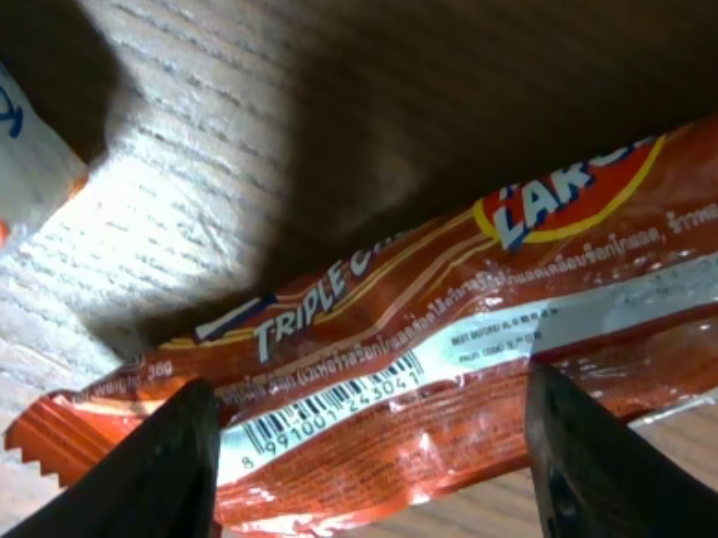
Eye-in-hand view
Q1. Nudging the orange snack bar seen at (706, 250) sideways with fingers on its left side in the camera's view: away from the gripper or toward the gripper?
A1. away from the gripper

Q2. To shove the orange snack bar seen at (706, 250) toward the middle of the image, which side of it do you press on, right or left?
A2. right

